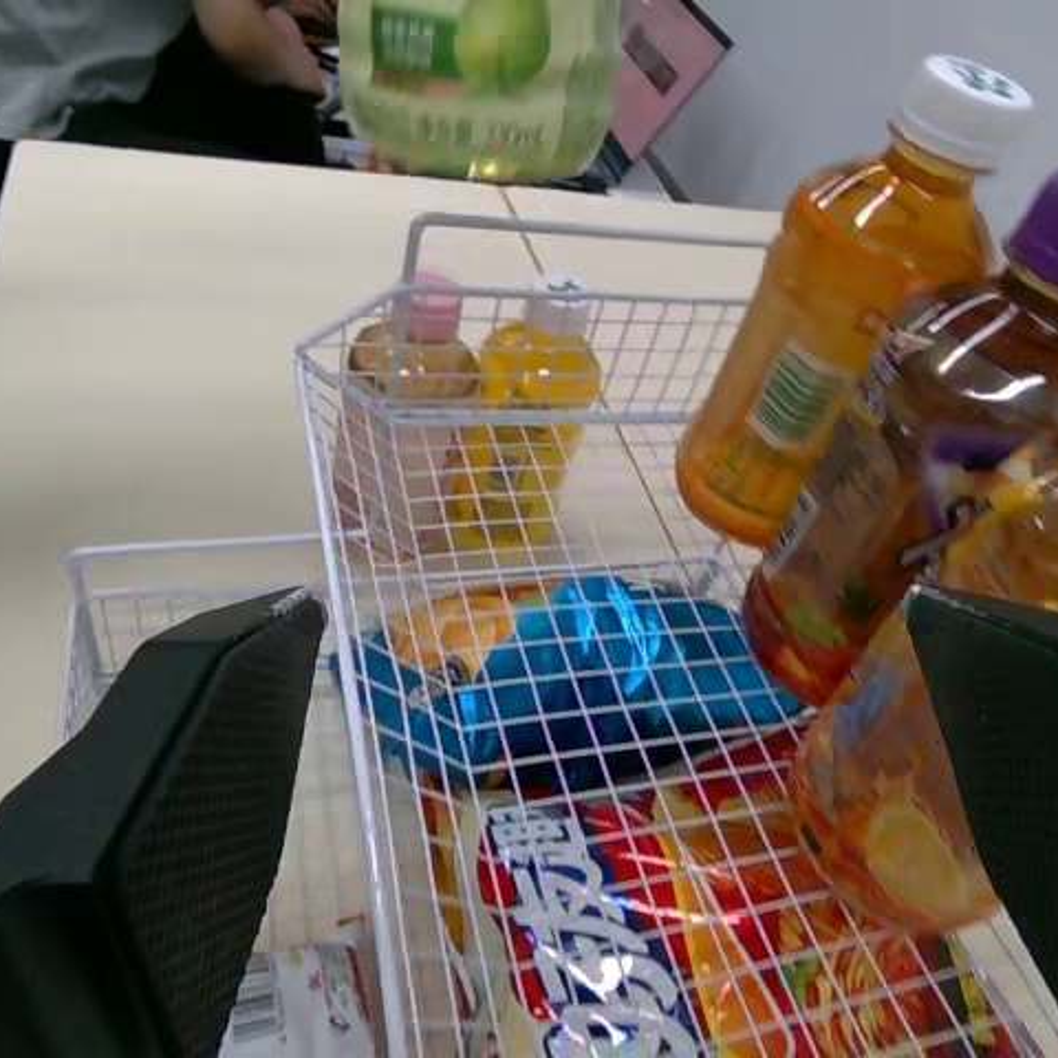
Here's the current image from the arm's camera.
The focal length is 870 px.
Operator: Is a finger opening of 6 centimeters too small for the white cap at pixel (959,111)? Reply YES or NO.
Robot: NO
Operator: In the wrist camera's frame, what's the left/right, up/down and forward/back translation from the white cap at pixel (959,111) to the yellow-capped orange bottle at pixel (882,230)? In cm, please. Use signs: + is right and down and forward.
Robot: (-1.1, +2.2, +2.1)
